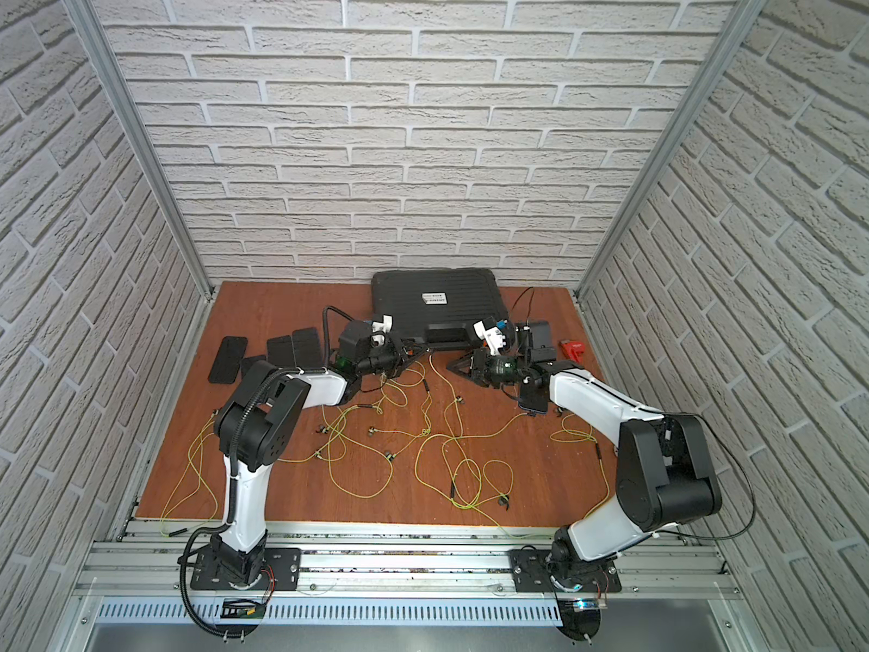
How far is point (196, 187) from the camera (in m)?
1.006
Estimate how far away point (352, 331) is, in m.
0.789
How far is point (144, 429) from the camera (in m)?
0.955
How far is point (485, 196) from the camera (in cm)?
103.0
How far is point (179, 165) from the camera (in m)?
0.962
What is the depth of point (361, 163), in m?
0.957
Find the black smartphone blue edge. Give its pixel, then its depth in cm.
(536, 392), 71.0 cm
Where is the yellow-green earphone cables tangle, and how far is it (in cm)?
(420, 414), 96.8 cm
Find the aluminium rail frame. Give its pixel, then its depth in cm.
(373, 557), 78.7 cm
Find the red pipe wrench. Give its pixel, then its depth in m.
(573, 348), 1.090 m
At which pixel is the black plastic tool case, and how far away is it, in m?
(429, 306), 1.105 m
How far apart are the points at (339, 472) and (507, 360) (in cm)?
44.2
